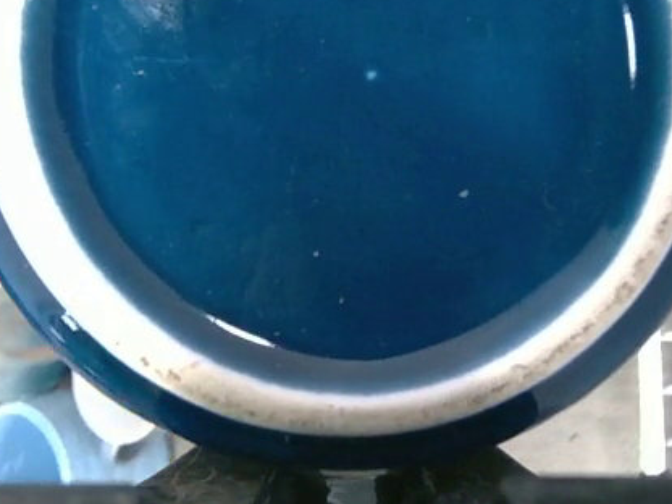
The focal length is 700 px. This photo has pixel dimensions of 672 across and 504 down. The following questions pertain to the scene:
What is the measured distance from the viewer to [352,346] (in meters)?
0.083

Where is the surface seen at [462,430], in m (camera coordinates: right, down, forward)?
(0.015, 0.021, 0.079)

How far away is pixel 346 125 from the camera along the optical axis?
0.083m

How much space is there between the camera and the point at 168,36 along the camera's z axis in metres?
0.083

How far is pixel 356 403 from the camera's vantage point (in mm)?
79

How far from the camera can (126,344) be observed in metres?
0.079

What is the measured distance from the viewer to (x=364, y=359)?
0.083 m

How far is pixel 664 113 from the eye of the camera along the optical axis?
0.077 m

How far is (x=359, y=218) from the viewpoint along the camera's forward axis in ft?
0.272

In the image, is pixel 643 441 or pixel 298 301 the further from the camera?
pixel 643 441

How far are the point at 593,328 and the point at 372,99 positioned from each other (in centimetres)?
3.7

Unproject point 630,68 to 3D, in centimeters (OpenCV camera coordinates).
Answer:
(3.4, -2.1, 8.0)

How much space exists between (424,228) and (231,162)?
24 mm

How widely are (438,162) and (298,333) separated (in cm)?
2.6

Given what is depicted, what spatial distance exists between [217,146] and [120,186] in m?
0.012

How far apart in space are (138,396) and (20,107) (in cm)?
3.5

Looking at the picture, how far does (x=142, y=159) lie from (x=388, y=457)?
0.150 feet

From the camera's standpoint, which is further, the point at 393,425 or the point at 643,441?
the point at 643,441

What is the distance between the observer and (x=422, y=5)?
8.2cm

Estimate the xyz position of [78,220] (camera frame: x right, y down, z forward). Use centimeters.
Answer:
(-2.9, -0.4, 8.1)
